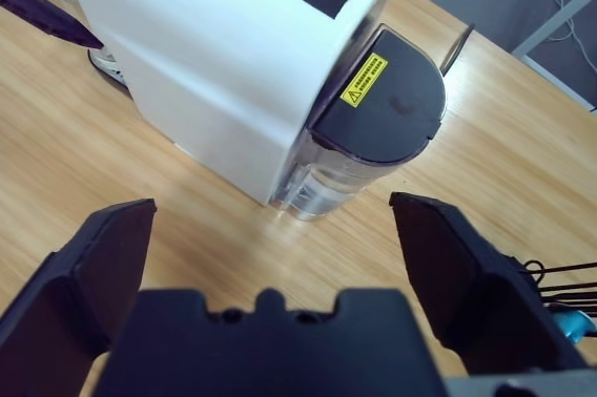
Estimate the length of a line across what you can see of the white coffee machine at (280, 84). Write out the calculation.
True size ≈ 26.5 cm
Edges: (126, 84), (441, 84)
Size in the image = 441 - 126 = 315 px
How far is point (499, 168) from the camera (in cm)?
41.1
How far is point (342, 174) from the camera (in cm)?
21.8
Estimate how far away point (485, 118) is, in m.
0.428
